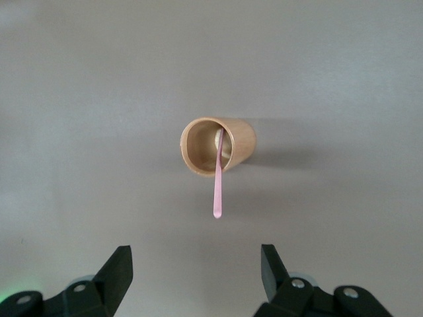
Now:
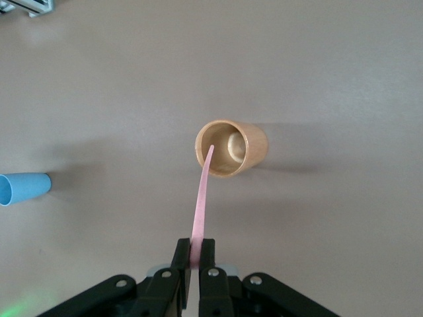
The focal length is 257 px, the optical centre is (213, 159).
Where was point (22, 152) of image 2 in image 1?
out of view
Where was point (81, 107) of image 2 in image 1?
[55, 93]
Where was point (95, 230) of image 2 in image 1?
[76, 219]
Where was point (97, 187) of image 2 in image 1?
[76, 175]
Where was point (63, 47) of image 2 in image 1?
[33, 30]
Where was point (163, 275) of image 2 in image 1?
on the gripper
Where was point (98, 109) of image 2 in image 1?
[73, 95]
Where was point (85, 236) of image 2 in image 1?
[66, 225]
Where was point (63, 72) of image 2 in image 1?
[34, 56]
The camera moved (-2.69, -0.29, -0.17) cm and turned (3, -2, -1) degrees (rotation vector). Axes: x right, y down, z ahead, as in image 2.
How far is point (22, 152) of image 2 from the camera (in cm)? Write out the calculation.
In image 1: out of view, so can't triangulate
Estimated depth ≈ 73.7 cm
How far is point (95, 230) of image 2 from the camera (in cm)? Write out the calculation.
In image 1: (76, 219)
Lens distortion: small
Corrected for the turn = (76, 219) rotated by (-3, 2, 1) degrees = (84, 230)
Shift in x = 84 - 95 = -11 px
Pixels from centre = 84 - 213 = -129 px
Depth = (focal length · move right - pixels from centre · move ahead) / shift = (257 · (-2.69) - (-129) · (-0.17)) / (-11) = (-691.33 - 21.93) / (-11) = -713.26 / (-11) = 64.8 cm
